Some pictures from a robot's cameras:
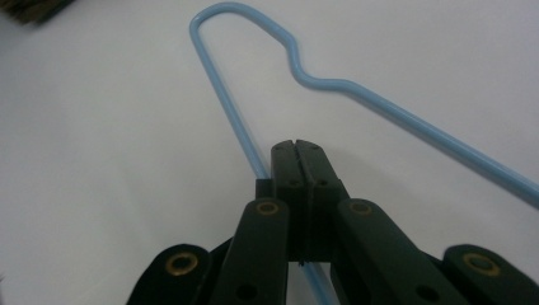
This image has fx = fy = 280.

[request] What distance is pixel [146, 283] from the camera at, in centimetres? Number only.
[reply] 5.1
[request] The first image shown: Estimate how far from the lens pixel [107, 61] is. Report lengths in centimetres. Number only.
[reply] 15.1
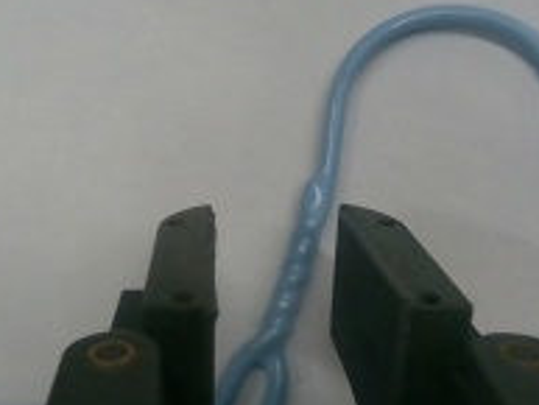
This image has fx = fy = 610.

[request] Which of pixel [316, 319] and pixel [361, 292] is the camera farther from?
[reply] pixel [316, 319]
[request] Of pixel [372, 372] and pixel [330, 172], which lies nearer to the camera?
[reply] pixel [372, 372]
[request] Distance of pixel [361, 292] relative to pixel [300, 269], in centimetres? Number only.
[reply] 3.7
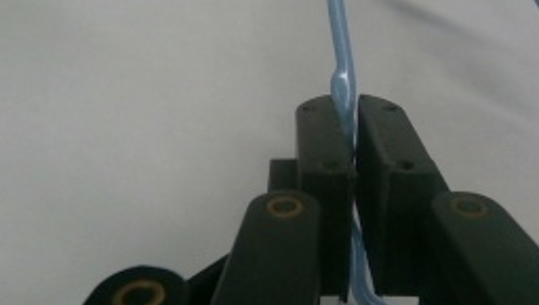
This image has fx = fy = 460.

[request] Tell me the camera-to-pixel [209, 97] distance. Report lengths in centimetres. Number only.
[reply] 14.7
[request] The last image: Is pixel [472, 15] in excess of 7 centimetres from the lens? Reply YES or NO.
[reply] YES
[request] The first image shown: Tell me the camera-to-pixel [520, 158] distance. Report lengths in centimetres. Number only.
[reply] 9.6
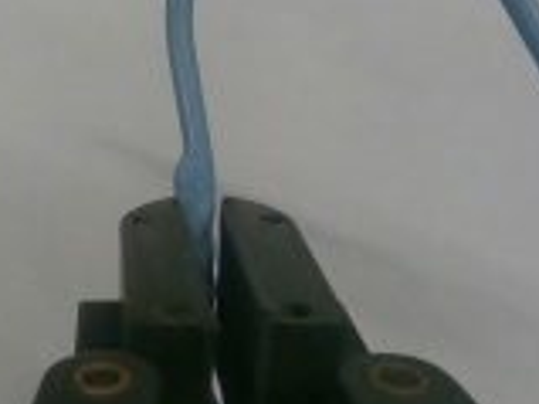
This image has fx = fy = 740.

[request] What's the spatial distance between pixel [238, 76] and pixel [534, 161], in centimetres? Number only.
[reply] 7.3
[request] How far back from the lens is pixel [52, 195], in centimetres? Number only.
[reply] 17.3
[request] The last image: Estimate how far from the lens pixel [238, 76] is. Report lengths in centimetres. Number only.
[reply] 19.2
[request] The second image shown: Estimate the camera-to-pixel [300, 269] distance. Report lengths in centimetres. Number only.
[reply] 12.0
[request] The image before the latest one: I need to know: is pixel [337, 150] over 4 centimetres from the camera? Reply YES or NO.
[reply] YES
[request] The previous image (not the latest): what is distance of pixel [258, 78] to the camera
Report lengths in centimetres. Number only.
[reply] 14.6
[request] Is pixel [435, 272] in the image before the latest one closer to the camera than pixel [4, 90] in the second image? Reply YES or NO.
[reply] YES
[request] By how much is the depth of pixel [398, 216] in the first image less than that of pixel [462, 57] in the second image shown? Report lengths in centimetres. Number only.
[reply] 3.2
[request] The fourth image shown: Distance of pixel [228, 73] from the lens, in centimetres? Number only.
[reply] 19.2
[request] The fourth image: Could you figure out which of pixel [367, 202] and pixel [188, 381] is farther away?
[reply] pixel [367, 202]
